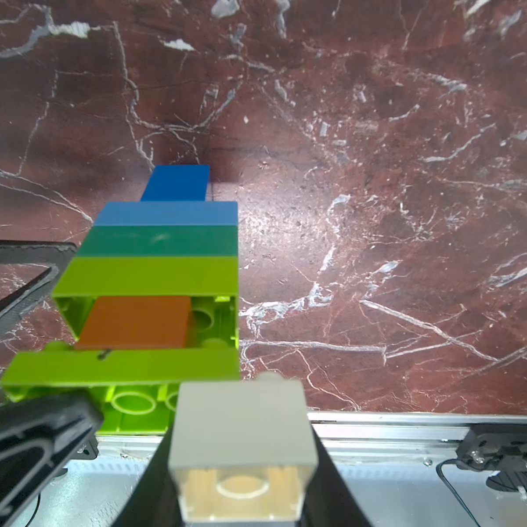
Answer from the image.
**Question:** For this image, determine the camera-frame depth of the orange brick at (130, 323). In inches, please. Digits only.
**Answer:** 3.6

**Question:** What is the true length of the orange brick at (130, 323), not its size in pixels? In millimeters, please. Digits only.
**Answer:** 33

